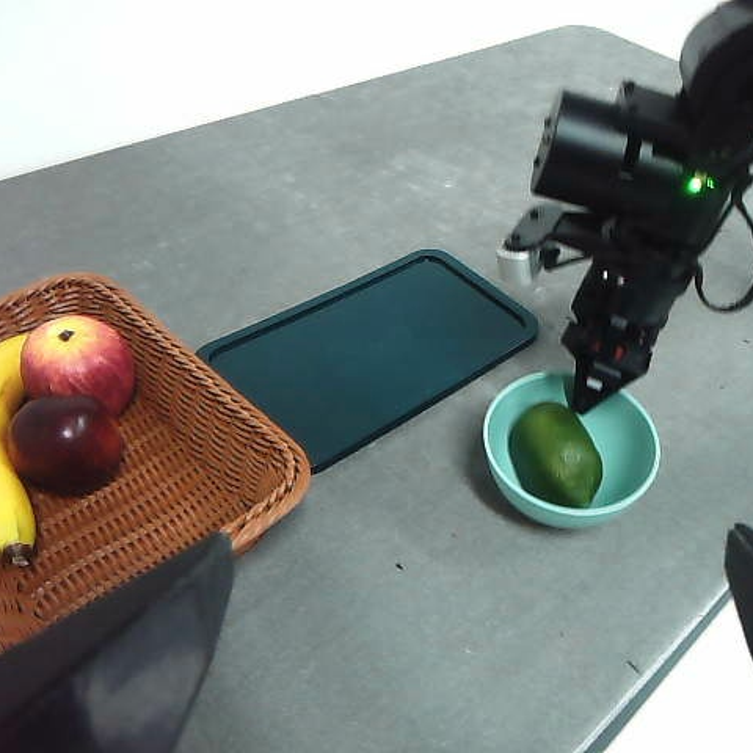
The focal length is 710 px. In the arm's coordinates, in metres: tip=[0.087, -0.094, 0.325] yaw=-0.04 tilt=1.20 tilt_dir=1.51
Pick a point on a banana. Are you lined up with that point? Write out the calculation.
Banana: pixel (2, 518)
Spot straight below the gripper: below the image
Gap right in the image ≈ -0.270 m
Gap up in the image ≈ 0.185 m
Image right, in the arm's axes = (cos(yaw), sin(yaw)) = (cos(-0.04), sin(-0.04)) = (0.999, -0.040)
Image up, in the arm's axes = (-sin(yaw), cos(yaw)) = (0.040, 0.999)
Move = gap right · image right + gap up · image up = -0.270 · (0.999, -0.040) + 0.185 · (0.040, 0.999) = (-0.262, 0.196) m
Goal = tip + move = (0.087, -0.094) + (-0.262, 0.196) = (-0.175, 0.102) m
Distance to move = √((-0.262)² + 0.196²) = 0.327 m
Lined up (within 0.02 m)? 0.327 ≥ 0.02, so no
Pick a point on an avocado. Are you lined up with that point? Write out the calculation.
Avocado: pixel (552, 451)
Spot straight below the gripper: below the image
Gap right in the image ≈ 0.060 m
Gap up in the image ≈ 0.259 m
Image right, in the arm's axes = (cos(yaw), sin(yaw)) = (cos(-0.04), sin(-0.04)) = (0.999, -0.040)
Image up, in the arm's axes = (-sin(yaw), cos(yaw)) = (0.040, 0.999)
Move = gap right · image right + gap up · image up = 0.060 · (0.999, -0.040) + 0.259 · (0.040, 0.999) = (0.070, 0.256) m
Goal = tip + move = (0.087, -0.094) + (0.070, 0.256) = (0.157, 0.162) m
Distance to move = √(0.070² + 0.256²) = 0.265 m
Lined up (within 0.02 m)? 0.265 ≥ 0.02, so no
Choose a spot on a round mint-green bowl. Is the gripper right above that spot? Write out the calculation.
Round mint-green bowl: pixel (618, 424)
Spot straight below the gripper: below the image
Gap right in the image ≈ 0.111 m
Gap up in the image ≈ 0.292 m
Image right, in the arm's axes = (cos(yaw), sin(yaw)) = (cos(-0.04), sin(-0.04)) = (0.999, -0.040)
Image up, in the arm's axes = (-sin(yaw), cos(yaw)) = (0.040, 0.999)
Move = gap right · image right + gap up · image up = 0.111 · (0.999, -0.040) + 0.292 · (0.040, 0.999) = (0.123, 0.287) m
Goal = tip + move = (0.087, -0.094) + (0.123, 0.287) = (0.210, 0.193) m
Distance to move = √(0.123² + 0.287²) = 0.312 m
Lined up (within 0.02 m)? 0.312 ≥ 0.02, so no
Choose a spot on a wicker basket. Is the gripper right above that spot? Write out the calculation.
Wicker basket: pixel (210, 466)
Spot straight below the gripper: below the image
Gap right in the image ≈ -0.175 m
Gap up in the image ≈ 0.257 m
Image right, in the arm's axes = (cos(yaw), sin(yaw)) = (cos(-0.04), sin(-0.04)) = (0.999, -0.040)
Image up, in the arm's axes = (-sin(yaw), cos(yaw)) = (0.040, 0.999)
Move = gap right · image right + gap up · image up = -0.175 · (0.999, -0.040) + 0.257 · (0.040, 0.999) = (-0.165, 0.264) m
Goal = tip + move = (0.087, -0.094) + (-0.165, 0.264) = (-0.078, 0.170) m
Distance to move = √((-0.165)² + 0.264²) = 0.311 m
Lined up (within 0.02 m)? 0.311 ≥ 0.02, so no
